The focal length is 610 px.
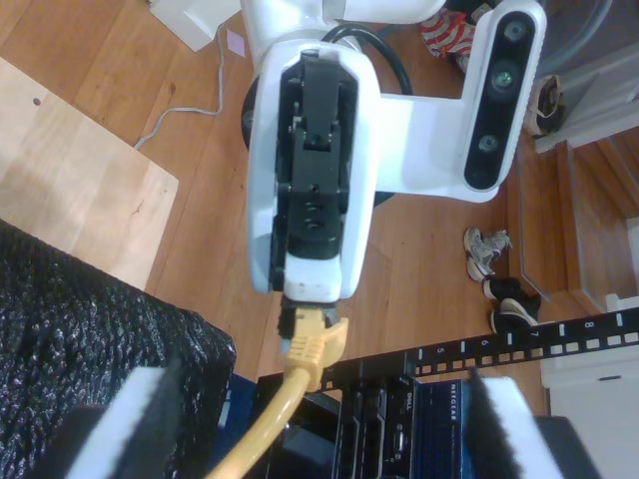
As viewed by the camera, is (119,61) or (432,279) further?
(432,279)

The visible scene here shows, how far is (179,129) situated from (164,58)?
26.3 centimetres

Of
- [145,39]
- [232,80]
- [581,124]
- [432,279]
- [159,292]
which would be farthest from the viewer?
[581,124]

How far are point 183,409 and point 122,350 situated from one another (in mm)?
85

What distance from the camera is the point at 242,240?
7.029ft

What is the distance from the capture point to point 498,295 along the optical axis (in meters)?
3.650

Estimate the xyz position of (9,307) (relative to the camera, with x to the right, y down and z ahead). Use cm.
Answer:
(-24.7, 5.5, 47.7)

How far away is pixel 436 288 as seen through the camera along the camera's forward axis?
10.387ft

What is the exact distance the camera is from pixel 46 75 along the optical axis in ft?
5.653

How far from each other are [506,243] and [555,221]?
0.705 m

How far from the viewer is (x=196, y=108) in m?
2.142

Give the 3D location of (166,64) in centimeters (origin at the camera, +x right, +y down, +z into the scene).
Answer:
(-55.0, -59.3, 209.7)

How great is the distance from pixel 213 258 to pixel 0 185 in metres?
1.413

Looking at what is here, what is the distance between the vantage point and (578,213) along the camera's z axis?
421.5cm

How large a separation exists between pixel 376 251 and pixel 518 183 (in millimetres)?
1723

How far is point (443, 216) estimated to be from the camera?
3.439 metres

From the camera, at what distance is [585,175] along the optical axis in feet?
14.891

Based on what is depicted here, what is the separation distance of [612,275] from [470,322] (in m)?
1.644

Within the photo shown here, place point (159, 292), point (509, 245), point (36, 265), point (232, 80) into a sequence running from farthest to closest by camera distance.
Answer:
point (509, 245)
point (232, 80)
point (159, 292)
point (36, 265)

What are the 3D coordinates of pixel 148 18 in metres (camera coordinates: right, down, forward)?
(-0.607, -0.745, 2.085)

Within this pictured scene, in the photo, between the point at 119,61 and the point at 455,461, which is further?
the point at 119,61

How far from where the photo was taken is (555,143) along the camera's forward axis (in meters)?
4.625

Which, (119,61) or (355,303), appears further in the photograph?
(355,303)
